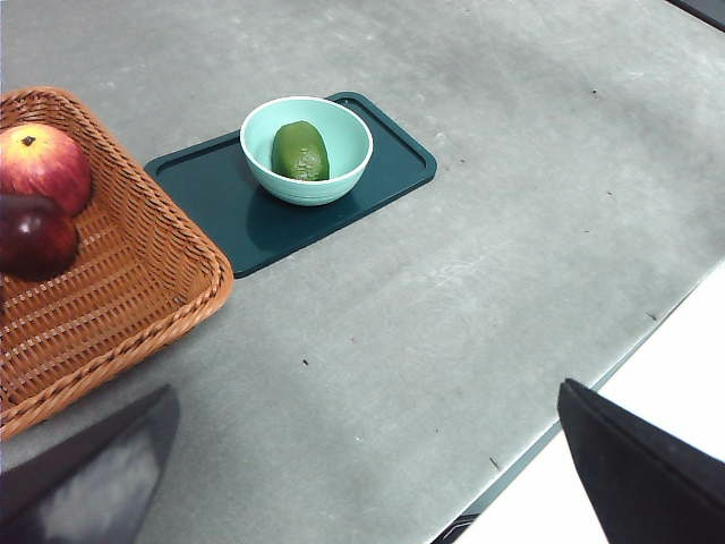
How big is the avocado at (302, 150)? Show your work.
Physical size ≈ 5.0 cm
Opposite edges: (272, 150), (325, 150)
Size in pixels = 325 - 272 = 53 px
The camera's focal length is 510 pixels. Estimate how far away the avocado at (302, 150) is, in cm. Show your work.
Distance from the camera = focal length × physical size / size in pixels = 510 × 5.0 / 53 = 48.1 cm
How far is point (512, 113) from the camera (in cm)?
63.7
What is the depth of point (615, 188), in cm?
57.7
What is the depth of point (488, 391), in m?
0.408
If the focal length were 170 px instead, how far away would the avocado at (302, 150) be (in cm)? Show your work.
Distance from the camera = focal length × physical size / size in pixels = 170 × 5.0 / 53 = 16.0 cm
